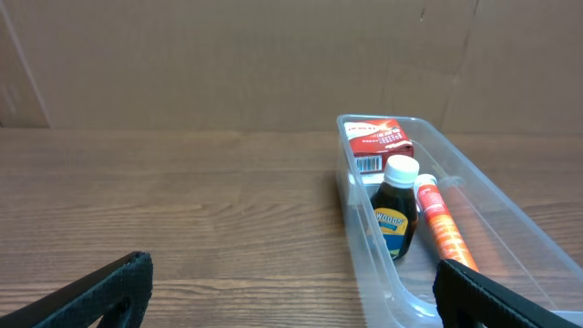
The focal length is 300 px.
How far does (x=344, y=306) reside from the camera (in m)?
0.271

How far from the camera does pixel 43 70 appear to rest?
0.524m

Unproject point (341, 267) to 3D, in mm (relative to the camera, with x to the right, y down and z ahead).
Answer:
(50, 107, 310)

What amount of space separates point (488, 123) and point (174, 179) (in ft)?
2.123

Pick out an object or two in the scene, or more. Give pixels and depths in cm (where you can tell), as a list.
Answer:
- bottle (396, 207): 28.6 cm
- box (381, 144): 34.6 cm
- tube (446, 228): 31.2 cm
- container (363, 246)
- cardboard wall (228, 64): 54.1 cm

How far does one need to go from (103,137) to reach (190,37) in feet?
0.829

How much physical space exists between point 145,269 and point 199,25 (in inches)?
19.99

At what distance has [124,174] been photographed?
448 millimetres

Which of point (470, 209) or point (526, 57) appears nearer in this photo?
point (470, 209)

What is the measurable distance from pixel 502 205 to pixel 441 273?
22.8cm

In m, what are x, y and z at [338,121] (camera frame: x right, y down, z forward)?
(0.062, -0.059, 0.405)

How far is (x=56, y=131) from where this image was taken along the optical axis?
22.42 inches

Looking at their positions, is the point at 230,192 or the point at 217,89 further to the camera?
the point at 217,89

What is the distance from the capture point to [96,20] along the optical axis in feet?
1.607

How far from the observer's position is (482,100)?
613 millimetres

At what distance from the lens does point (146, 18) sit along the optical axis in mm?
494

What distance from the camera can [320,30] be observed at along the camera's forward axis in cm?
52.3

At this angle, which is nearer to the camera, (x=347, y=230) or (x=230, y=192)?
(x=347, y=230)
